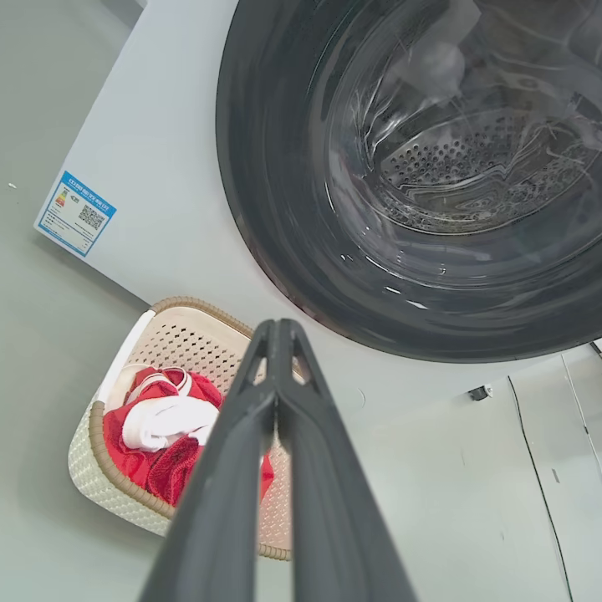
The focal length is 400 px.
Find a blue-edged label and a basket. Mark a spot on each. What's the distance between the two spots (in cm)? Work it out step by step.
Blue-edged label: at (77, 214), depth ~ 50.4 cm
Basket: at (185, 335), depth ~ 52.7 cm
Gap across the image ~ 20.4 cm
Depth gap = 52.7 - 50.4 = 2.3 cm
Total distance = sqrt(gap across the image**2 + depth gap**2) = sqrt(20.4**2 + 2.3**2) = 20.5 cm
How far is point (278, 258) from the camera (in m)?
0.448
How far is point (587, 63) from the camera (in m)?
0.325
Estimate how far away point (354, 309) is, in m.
0.477
